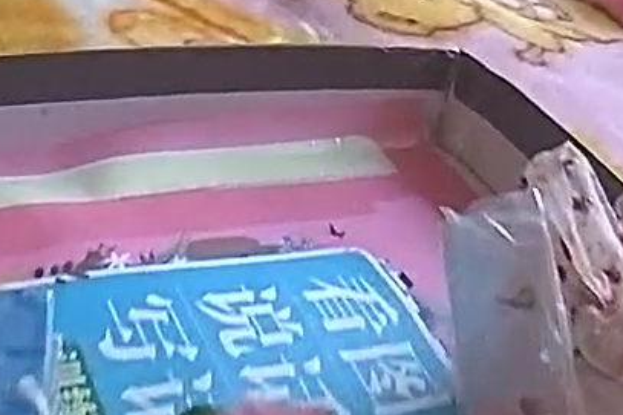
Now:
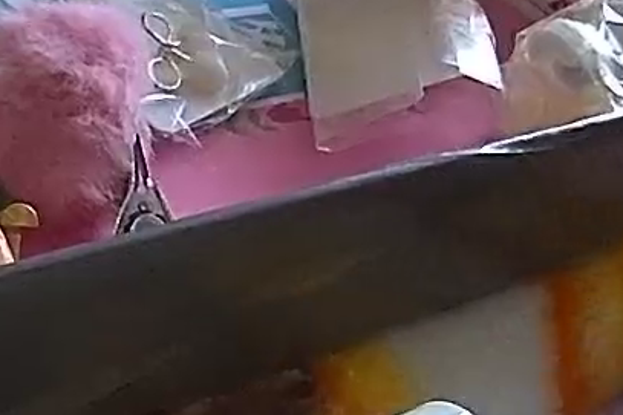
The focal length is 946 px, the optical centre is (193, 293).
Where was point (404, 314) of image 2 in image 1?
out of view
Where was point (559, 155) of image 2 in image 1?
out of view
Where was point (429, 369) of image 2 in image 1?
out of view
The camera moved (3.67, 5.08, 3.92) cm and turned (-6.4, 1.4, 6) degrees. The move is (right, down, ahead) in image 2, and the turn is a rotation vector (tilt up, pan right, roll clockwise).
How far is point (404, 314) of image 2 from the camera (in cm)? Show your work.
Same point in image 1: out of view, so can't triangulate
Depth by eye ≈ 15.4 cm
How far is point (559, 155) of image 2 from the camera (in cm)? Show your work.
Same point in image 1: out of view, so can't triangulate
Depth by eye ≈ 13.8 cm
